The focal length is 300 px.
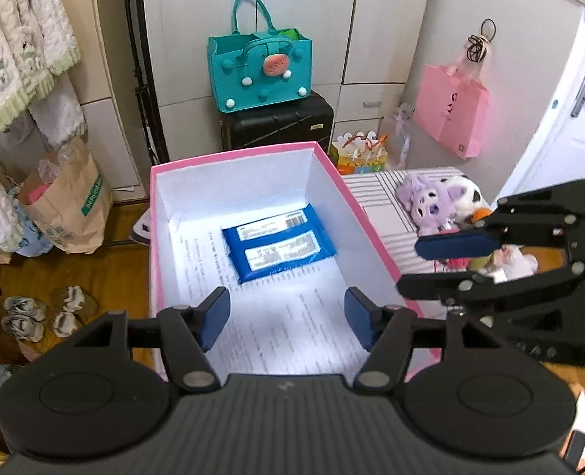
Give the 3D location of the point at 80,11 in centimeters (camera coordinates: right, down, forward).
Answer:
(-67.2, -71.0, 54.6)

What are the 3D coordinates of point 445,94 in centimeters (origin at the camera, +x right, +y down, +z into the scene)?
(55.9, -51.0, 88.8)

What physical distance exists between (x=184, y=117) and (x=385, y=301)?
938 millimetres

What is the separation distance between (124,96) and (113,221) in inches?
21.79

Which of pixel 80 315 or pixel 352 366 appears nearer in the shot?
pixel 352 366

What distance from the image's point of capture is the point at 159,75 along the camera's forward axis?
2.552 ft

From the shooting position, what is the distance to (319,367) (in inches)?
11.69

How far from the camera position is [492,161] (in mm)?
837

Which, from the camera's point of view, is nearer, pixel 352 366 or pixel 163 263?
pixel 163 263

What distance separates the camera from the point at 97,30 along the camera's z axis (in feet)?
2.077

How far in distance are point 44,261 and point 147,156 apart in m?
0.705

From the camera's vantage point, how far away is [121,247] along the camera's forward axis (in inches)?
43.67

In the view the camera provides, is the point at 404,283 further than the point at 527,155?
No

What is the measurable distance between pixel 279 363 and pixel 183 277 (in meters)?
0.154

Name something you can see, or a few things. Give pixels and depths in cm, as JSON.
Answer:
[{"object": "pink-rimmed white cardboard box", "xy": [366, 225], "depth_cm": 29.2}, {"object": "flat blue wipes packet", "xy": [278, 247], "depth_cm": 37.5}]

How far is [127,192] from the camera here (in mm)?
1213

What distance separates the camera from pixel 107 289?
98.6 cm

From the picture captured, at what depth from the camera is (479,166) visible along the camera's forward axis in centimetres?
89.7
